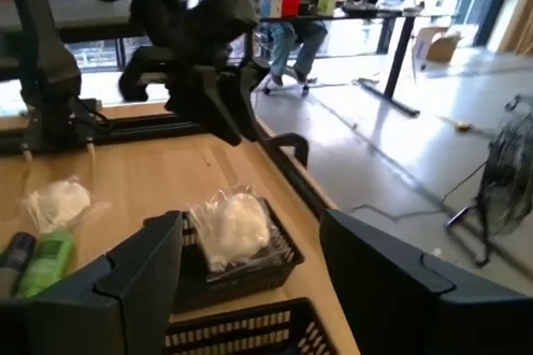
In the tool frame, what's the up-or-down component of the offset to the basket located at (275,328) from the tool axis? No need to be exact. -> 20 cm down
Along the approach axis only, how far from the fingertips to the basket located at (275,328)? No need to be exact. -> around 15 cm
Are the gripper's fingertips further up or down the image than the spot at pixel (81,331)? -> up
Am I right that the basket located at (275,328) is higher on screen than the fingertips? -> no
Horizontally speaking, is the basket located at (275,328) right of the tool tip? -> yes
